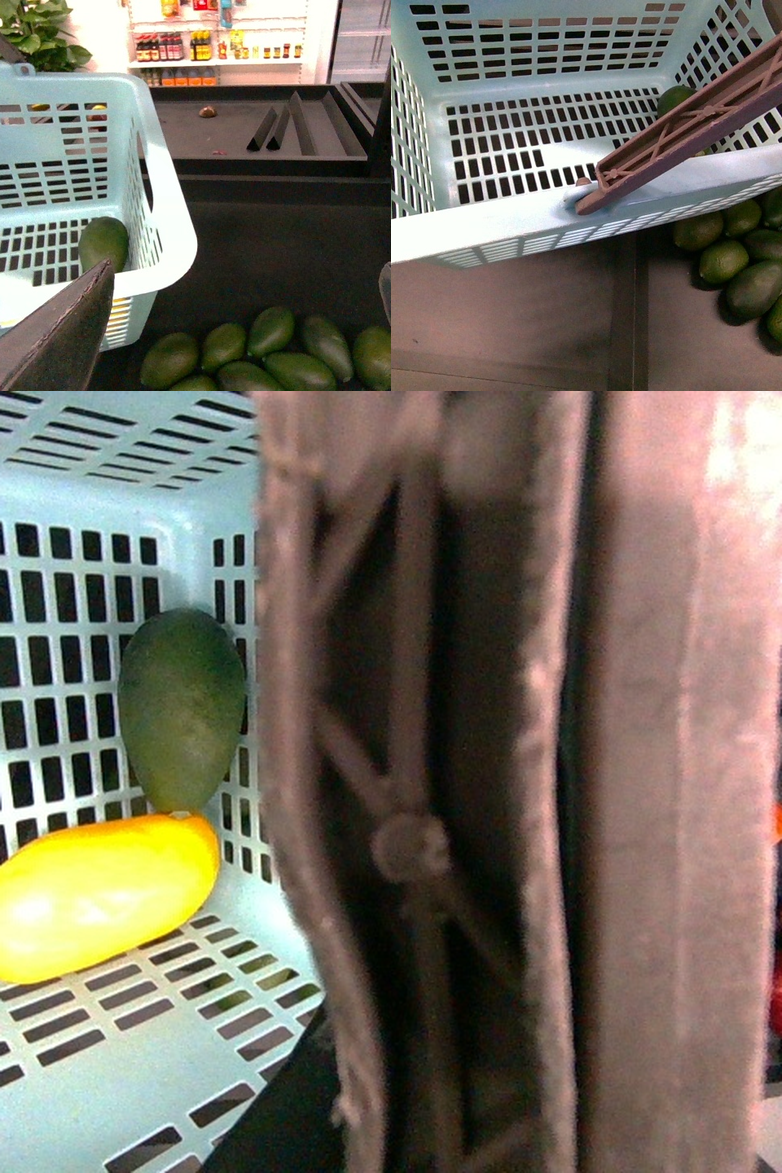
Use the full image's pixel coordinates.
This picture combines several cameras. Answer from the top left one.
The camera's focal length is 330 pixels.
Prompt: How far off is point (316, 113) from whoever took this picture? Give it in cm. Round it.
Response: about 132 cm

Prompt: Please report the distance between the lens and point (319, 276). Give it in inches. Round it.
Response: about 24 in

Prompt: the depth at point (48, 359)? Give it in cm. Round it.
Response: about 7 cm

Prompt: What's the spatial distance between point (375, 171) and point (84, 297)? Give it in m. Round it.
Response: about 0.84 m

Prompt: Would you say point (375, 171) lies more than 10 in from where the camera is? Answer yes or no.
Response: yes

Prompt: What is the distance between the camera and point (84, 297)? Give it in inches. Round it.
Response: about 3 in

